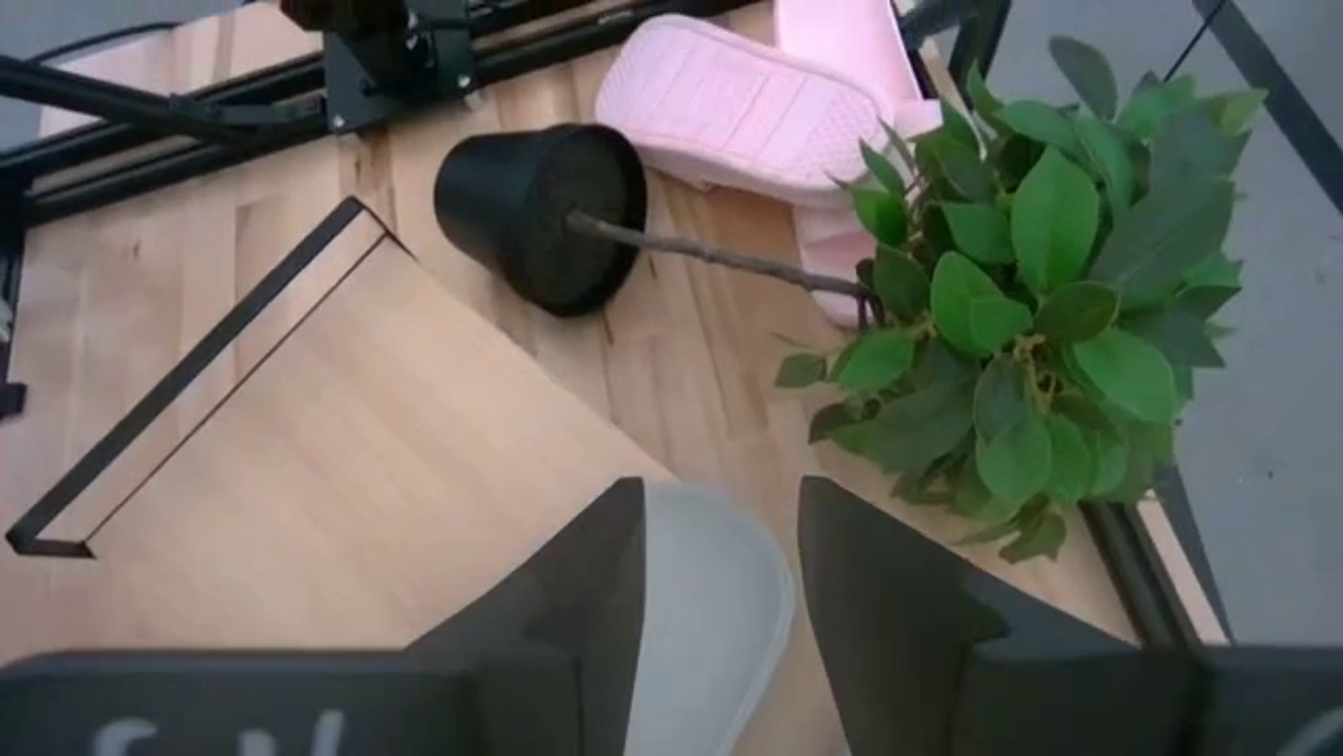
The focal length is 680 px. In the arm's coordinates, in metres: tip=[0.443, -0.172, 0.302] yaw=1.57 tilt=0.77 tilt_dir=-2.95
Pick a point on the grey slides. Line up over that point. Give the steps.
Grey slides: at (714, 599)
Going straight down, the gripper lands at: (766, 586)
Offset right in the image: about -0.018 m
Offset up in the image: about -0.004 m
Image right, in the arm's axes = (cos(yaw), sin(yaw)) = (cos(1.57), sin(1.57)) = (0.001, 1.000)
Image up, in the arm's axes = (-sin(yaw), cos(yaw)) = (-1.000, 0.001)
Move = offset right * image right + offset up * image up = -0.018 * (0.001, 1.000) + (-0.004) * (-1.000, 0.001) = (0.004, -0.018) m
Target = tip + move = (0.443, -0.172) + (0.004, -0.018) = (0.447, -0.190) m
Length of the move = sqrt(0.004^2 + (-0.018)^2) = 0.018 m
Lined up to begin with (within 0.02 m)? 0.018 < 0.02, so yes
